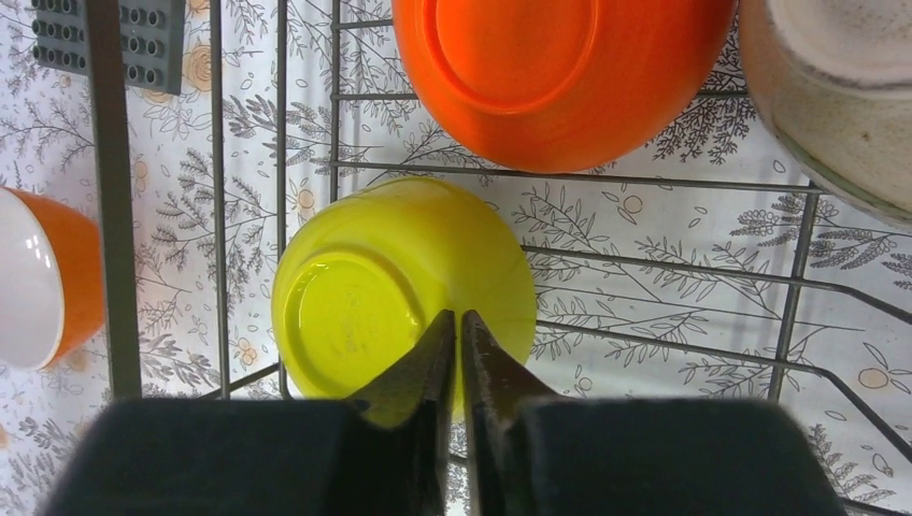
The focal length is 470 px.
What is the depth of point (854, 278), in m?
0.168
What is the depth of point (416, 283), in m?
0.156
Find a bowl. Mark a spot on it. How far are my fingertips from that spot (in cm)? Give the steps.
Where the fingertips would meet: pixel (457, 320), depth ≈ 14.9 cm
Bowl: pixel (552, 81), depth ≈ 12.2 cm
Ahead = object depth − fingertip depth = 12.2 − 14.9 = -2.7 cm
Right of the fingertips ≈ 2.5 cm
Down from the fingertips ≈ -6.6 cm
Total distance = √(ahead² + right² + down²) = √((-2.7)² + 2.5² + (-6.6)²) = 7.6 cm
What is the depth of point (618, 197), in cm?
19.5
